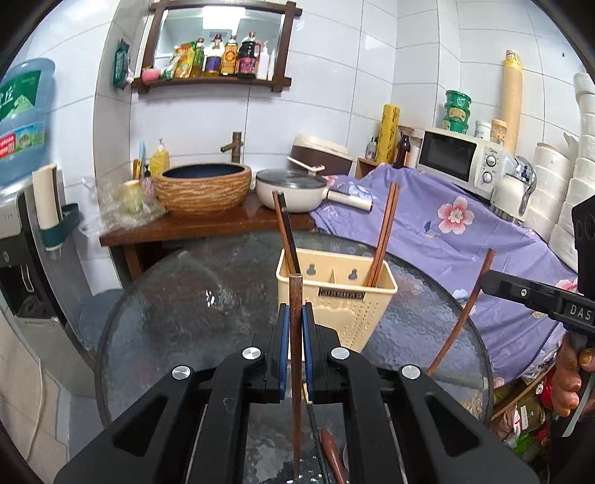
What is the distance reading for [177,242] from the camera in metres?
0.775

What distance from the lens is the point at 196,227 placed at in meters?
0.685

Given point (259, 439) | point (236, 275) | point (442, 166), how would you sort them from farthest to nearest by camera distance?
1. point (442, 166)
2. point (236, 275)
3. point (259, 439)

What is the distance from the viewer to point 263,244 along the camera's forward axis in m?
0.639

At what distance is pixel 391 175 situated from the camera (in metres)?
1.047

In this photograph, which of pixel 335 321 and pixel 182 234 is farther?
pixel 182 234

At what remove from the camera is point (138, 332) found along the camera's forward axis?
310mm

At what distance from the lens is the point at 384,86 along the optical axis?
3.598 feet

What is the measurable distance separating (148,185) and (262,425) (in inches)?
37.60

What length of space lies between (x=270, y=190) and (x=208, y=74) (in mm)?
633

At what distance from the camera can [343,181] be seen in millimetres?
926

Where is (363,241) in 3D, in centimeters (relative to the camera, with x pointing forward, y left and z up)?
(82.7, -24.7, 3.6)

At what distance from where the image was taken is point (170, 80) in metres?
0.664

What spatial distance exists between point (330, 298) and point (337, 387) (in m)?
0.191

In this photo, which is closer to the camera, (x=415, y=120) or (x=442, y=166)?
(x=442, y=166)

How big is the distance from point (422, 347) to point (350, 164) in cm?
93.3

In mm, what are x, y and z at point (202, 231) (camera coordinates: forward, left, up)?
(697, 308, 62)
